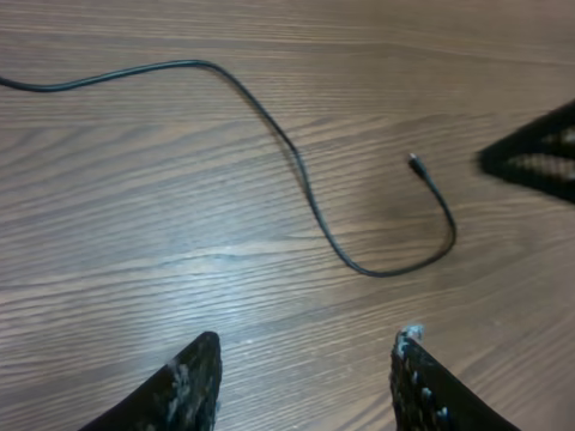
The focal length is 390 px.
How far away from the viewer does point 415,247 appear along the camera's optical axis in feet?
1.364

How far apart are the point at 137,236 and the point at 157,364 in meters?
0.103

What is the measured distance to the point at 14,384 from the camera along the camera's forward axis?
0.275m

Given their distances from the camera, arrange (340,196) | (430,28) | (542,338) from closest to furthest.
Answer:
(340,196) < (542,338) < (430,28)

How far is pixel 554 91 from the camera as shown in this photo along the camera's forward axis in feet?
1.931

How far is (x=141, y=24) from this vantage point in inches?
14.99

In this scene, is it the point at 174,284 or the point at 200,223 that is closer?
the point at 174,284

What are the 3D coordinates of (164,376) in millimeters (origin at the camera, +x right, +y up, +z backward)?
(-22, -29, -71)

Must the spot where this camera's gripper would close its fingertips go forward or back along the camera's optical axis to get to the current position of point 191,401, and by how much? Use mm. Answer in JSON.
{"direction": "back", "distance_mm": 21}

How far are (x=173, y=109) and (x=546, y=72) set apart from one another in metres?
0.586

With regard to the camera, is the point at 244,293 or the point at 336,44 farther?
the point at 336,44

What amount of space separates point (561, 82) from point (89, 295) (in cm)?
72.4

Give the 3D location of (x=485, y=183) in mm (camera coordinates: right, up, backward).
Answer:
(253, 40, -479)

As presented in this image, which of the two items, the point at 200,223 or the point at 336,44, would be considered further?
the point at 336,44

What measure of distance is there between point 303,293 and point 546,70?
0.561 meters

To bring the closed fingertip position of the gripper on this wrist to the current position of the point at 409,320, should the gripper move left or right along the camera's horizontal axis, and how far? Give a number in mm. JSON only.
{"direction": "right", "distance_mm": 119}

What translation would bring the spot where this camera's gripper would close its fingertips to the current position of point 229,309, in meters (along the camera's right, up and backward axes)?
(-0.054, -0.046, -0.239)

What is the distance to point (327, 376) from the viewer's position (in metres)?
0.346

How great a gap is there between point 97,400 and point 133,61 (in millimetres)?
287

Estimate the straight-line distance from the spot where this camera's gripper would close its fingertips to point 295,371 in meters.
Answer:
0.264

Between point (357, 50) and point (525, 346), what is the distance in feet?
1.318

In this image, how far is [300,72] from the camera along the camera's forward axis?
16.85 inches

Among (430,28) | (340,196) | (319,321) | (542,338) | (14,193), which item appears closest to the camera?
(14,193)

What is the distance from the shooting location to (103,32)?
366mm

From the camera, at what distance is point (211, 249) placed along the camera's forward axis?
1.127ft

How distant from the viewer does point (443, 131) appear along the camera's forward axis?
0.479 meters

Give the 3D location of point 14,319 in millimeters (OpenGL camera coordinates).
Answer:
(-192, -73, -285)
